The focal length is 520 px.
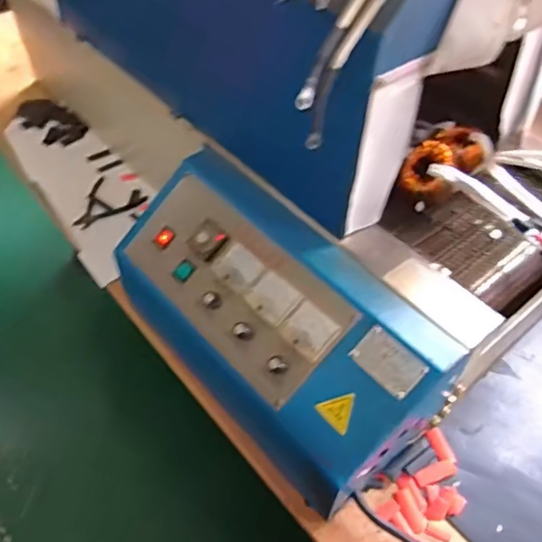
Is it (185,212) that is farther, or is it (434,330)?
(185,212)

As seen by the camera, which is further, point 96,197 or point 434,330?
point 96,197

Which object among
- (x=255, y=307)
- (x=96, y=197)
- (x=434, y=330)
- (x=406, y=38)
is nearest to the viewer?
(x=406, y=38)

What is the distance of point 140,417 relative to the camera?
1.544m

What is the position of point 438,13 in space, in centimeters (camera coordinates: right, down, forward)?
(17.0, -25.5, 55.4)

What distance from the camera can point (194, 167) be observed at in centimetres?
80.4

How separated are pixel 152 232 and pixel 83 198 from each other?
1.159 ft

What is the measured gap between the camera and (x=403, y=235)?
2.582 feet

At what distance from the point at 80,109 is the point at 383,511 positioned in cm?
117.5

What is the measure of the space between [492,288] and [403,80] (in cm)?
31.3

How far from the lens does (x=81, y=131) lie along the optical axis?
1.223 m

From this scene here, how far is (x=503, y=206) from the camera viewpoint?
2.221ft

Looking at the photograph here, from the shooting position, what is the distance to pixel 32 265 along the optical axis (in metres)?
2.572

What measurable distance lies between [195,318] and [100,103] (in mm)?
849

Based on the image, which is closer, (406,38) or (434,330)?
(406,38)

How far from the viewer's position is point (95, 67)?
1.325 metres

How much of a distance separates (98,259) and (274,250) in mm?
437

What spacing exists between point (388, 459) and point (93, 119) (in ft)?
3.611

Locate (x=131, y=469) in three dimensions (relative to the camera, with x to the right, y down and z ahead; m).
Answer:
(-0.420, 0.602, 1.504)

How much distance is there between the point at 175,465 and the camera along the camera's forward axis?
4.932 feet

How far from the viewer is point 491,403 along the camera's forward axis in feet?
2.610

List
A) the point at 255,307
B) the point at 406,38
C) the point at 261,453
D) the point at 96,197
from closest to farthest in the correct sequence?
the point at 406,38 → the point at 255,307 → the point at 261,453 → the point at 96,197

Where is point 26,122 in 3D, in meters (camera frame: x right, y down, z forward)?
(-0.545, -0.321, 1.229)
